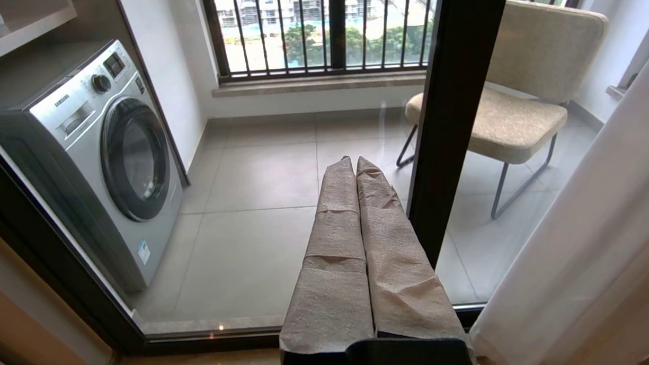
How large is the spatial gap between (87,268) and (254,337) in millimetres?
572

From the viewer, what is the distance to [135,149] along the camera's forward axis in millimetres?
1301

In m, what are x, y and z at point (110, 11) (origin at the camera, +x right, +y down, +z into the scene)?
(-0.803, -0.642, 1.318)

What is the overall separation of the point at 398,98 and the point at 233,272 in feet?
4.600

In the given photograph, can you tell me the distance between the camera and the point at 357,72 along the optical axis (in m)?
2.147

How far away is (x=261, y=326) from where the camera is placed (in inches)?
49.64

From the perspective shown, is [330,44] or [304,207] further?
[330,44]

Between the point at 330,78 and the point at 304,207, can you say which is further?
the point at 330,78

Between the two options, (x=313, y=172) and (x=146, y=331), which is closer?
(x=146, y=331)

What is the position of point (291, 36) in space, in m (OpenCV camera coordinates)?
(-0.190, -0.848, 2.050)

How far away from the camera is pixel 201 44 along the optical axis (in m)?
1.968

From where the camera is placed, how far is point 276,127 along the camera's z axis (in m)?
2.167

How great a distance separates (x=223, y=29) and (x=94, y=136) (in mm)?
1199

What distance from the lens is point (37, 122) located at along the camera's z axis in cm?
90.1

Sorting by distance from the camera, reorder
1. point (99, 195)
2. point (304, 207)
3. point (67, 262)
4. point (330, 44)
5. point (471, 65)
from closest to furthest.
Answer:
1. point (471, 65)
2. point (67, 262)
3. point (99, 195)
4. point (304, 207)
5. point (330, 44)

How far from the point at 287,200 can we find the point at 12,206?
3.637ft

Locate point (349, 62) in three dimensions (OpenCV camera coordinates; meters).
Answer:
(0.157, -0.733, 2.146)

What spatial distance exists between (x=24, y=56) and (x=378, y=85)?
162.2cm

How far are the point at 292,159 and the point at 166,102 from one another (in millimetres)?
692

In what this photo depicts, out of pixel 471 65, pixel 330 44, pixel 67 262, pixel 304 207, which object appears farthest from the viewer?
pixel 330 44

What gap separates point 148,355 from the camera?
1.193 metres

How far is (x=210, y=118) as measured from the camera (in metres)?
2.218

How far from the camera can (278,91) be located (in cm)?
211.7
